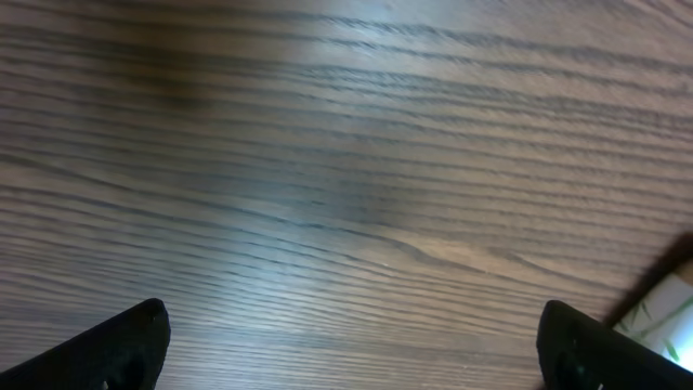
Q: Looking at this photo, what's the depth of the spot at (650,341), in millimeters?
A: 201
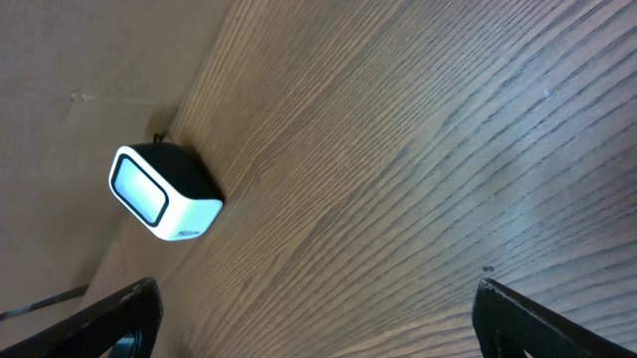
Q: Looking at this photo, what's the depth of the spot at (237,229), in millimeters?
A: 409
